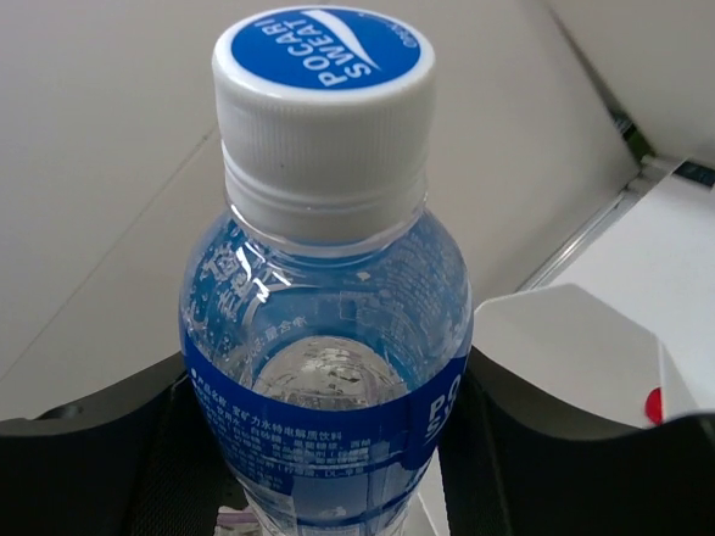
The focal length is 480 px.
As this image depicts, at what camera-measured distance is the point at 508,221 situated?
820 mm

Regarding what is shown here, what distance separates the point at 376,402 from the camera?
0.075 metres

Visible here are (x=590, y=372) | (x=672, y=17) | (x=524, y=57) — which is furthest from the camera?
(x=524, y=57)

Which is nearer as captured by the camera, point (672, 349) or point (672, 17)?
point (672, 17)

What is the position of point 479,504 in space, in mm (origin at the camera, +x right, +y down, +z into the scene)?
(22, 42, 84)

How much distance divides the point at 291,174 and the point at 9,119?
2.096ft

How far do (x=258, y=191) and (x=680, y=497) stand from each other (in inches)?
2.29

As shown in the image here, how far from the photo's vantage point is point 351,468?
81mm

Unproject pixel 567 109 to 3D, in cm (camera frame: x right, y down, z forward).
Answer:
(33.0, -25.0, 74.6)

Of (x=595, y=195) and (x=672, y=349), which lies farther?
(x=595, y=195)

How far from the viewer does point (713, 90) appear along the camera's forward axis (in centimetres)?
55.9

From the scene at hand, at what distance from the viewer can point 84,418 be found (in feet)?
0.230

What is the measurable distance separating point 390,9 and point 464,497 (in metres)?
0.651

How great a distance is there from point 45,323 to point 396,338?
74.8 centimetres

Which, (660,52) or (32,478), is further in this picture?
(660,52)

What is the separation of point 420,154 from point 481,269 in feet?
2.677

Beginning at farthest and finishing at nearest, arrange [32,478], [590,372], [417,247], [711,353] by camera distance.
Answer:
1. [711,353]
2. [590,372]
3. [417,247]
4. [32,478]

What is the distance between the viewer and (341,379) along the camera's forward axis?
0.244ft

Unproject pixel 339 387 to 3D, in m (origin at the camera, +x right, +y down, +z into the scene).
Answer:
(-0.003, 0.019, 0.074)

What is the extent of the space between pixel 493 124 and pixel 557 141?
0.123 meters

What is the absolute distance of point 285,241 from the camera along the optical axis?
0.072 m

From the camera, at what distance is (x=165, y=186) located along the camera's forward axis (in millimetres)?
625

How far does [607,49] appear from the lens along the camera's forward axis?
65.4cm
